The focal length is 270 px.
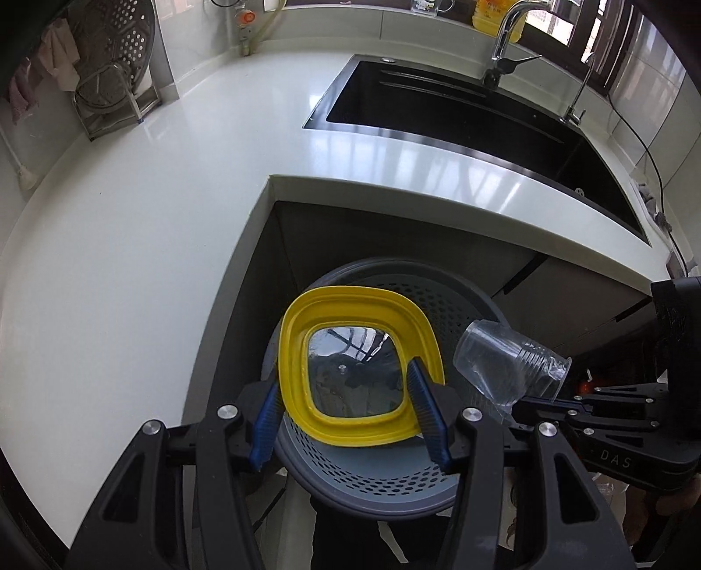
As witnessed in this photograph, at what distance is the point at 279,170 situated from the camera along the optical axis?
239 millimetres

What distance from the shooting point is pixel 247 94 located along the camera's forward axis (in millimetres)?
334

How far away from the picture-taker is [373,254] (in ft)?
1.193

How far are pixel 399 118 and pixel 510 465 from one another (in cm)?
70.6

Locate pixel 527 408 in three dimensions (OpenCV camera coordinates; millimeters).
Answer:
(124, 81, 145)

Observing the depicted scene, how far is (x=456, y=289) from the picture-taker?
0.279m

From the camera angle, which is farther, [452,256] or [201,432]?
[452,256]

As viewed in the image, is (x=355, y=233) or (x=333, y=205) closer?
(x=333, y=205)

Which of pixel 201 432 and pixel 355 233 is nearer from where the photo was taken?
pixel 201 432

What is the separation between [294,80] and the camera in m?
0.363

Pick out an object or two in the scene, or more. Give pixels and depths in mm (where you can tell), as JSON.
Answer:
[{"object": "grey bin", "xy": [381, 473], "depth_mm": 277}, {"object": "tap", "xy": [503, 39]}, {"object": "dark sink", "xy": [460, 114], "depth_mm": 514}, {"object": "white table", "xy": [131, 210], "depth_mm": 216}, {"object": "clear cup", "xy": [508, 364]}, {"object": "steel rack", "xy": [114, 94]}]

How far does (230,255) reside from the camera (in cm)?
19.5

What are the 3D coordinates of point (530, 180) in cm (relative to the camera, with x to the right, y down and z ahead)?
(23.0, -14.4, 26.5)

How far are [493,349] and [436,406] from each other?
0.423ft

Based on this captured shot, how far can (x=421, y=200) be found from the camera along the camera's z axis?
9.42 inches

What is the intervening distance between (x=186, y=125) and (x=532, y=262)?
0.549 m

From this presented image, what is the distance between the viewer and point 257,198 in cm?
22.2

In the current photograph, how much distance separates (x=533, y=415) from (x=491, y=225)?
190mm
